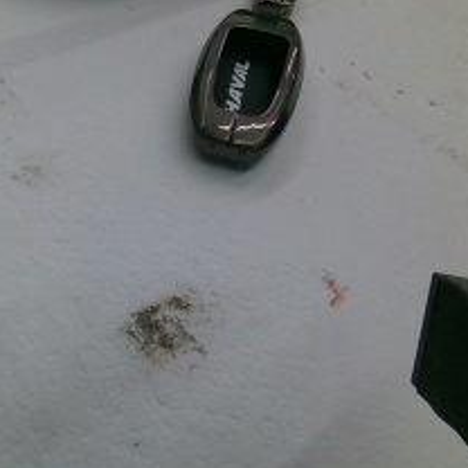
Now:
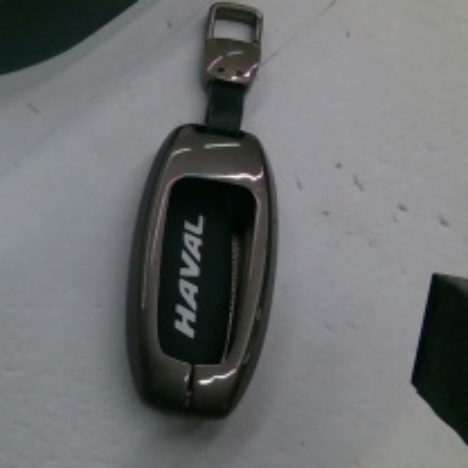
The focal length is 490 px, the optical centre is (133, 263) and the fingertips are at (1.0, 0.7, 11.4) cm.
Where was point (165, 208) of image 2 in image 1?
[223, 42]
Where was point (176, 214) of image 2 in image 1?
[230, 55]
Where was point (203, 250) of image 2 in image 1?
[248, 78]
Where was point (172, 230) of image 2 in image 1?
[226, 61]
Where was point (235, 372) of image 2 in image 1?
[268, 127]
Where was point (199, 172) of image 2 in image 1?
[248, 25]
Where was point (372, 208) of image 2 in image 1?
[377, 88]
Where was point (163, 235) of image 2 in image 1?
[221, 53]
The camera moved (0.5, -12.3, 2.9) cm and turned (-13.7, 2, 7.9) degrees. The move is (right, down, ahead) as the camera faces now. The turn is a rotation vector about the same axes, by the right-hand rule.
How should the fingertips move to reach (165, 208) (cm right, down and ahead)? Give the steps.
In image 1: (223, 42)
Lens distortion: small
With the camera's turn undone = (223, 42) rotated by (13.7, -2, -7.9) degrees = (173, -129)
Shift in y = -129 - 208 = -337 px
Pixels from centre = -129 - 263 = -392 px
Depth = (focal length * move down - pixels from centre * move ahead) / shift = (490 * (-12.3) - (-392) * 2.9) / (-337) = (-6027 - (-1136.8)) / (-337) = -4890.2 / (-337) = 14.5 cm
Right of the camera = (x - centre x) * depth / focal length = (165 - 133) * 14.5 / 490 = 0.9 cm
Down from the camera = (y - centre y) * depth / focal length = (208 - 263) * 14.5 / 490 = -1.6 cm
From the fingertips = (right, down, depth) - fingertips = (0.9, -1.6, 14.5) - (1.0, 0.7, 11.4) = (-0.1, -2.3, 3.1) cm
Between the fingers? no
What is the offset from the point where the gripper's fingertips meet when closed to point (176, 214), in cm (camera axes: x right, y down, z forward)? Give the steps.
In image 1: (230, 55)
Lens distortion: small
With the camera's turn undone = (230, 55) rotated by (13.7, -2, -7.9) degrees = (183, -113)
Shift in y = -113 - 214 = -327 px
Pixels from centre = -113 - 263 = -376 px
Depth = (focal length * move down - pixels from centre * move ahead) / shift = (490 * (-12.3) - (-376) * 2.9) / (-327) = (-6027 - (-1090.4)) / (-327) = -4936.6 / (-327) = 15.1 cm
Right of the camera = (x - centre x) * depth / focal length = (176 - 133) * 15.1 / 490 = 1.3 cm
Down from the camera = (y - centre y) * depth / focal length = (214 - 263) * 15.1 / 490 = -1.5 cm
From the fingertips = (right, down, depth) - fingertips = (1.3, -1.5, 15.1) - (1.0, 0.7, 11.4) = (0.3, -2.2, 3.7) cm
Between the fingers? no
